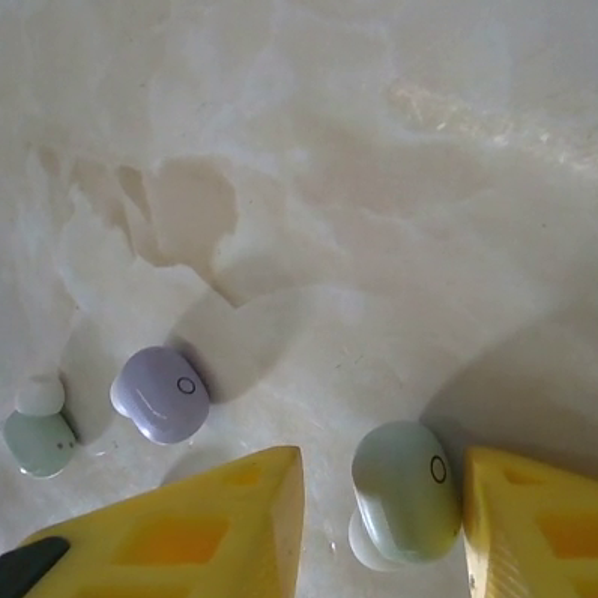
1. Is the pixel column number of the lavender earbud at pixel (161, 392) lower than that of the image's centre column?
(1) no (2) yes
2
2. In the camera image, which one lacks the other on its right side: the paler mint earbud at pixel (41, 434) or the lavender earbud at pixel (161, 392)?
(1) the lavender earbud (2) the paler mint earbud
1
